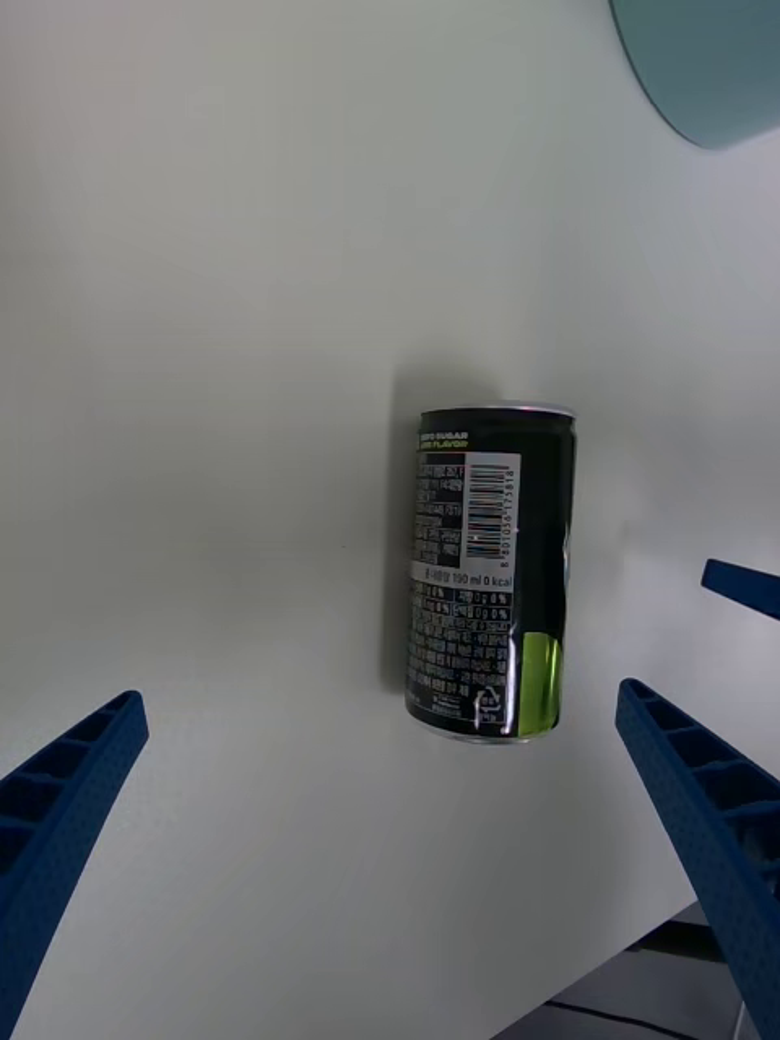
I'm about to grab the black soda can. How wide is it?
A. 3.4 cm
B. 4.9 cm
B
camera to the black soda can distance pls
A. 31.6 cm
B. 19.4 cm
B
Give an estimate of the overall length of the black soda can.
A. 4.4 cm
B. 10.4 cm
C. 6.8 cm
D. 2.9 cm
B
